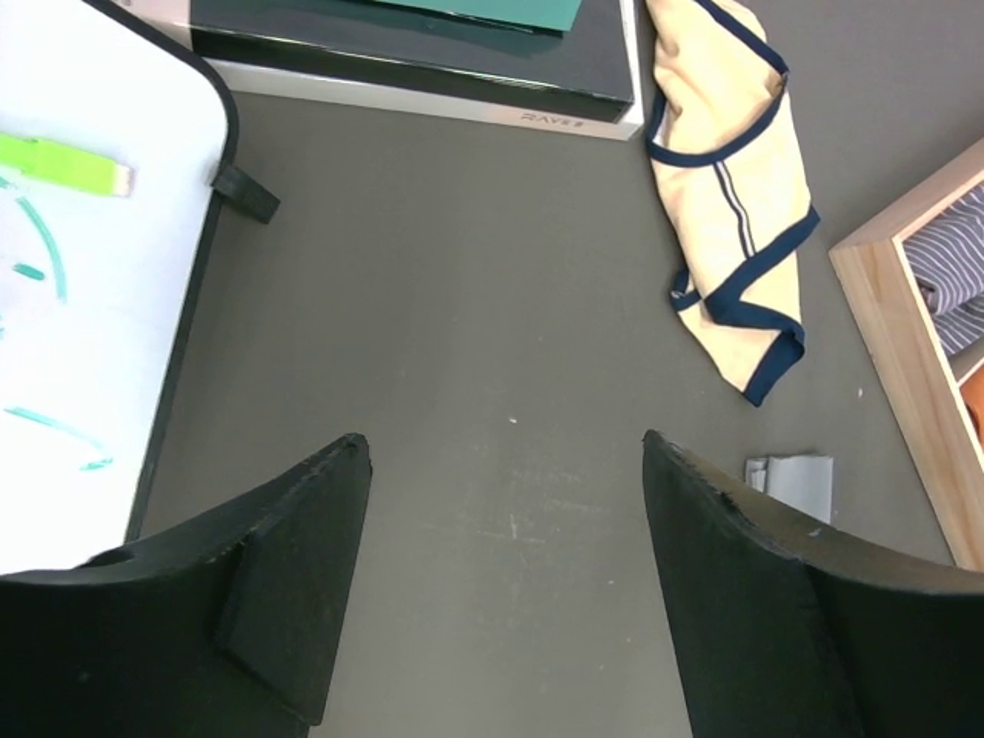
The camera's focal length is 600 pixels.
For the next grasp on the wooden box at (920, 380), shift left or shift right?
Right
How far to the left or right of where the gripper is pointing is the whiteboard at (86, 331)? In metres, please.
Left 0.159 m
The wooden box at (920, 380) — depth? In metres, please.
0.417 m
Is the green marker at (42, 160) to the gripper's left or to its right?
Left
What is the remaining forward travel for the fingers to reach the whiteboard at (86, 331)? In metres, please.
0.074 m
